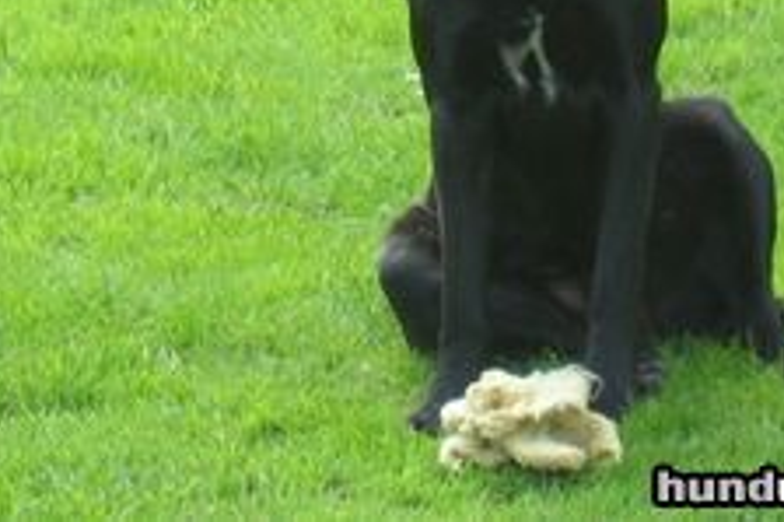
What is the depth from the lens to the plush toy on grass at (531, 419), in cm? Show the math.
Edge pixels: (439, 431), (616, 422)
Real size across the view ≈ 30.6 cm
Apparent size = √((616 - 439)² + (431 - 422)²) = 177 px
Focal length ≈ 3180 px
Distance from the camera = focal length × real size / apparent size = 3180 × 30.6 / 177 = 549.8 cm
